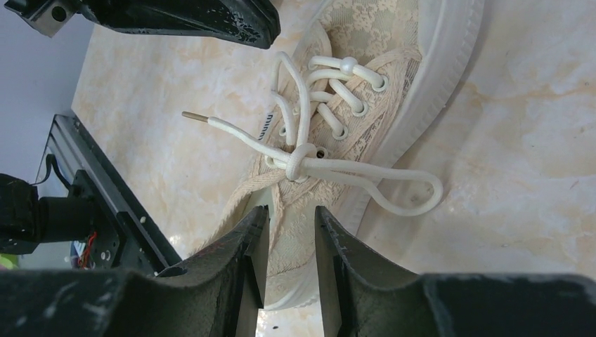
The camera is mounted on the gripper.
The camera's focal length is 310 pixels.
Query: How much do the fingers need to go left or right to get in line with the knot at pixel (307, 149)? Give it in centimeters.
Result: Taken left-right from the claw, the knot at pixel (307, 149) is located 0.9 centimetres right.
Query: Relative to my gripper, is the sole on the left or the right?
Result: The sole is positioned to the gripper's right.
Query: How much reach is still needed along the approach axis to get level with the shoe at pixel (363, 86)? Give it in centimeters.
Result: The axial distance from the jaws to the shoe is 5.6 centimetres.
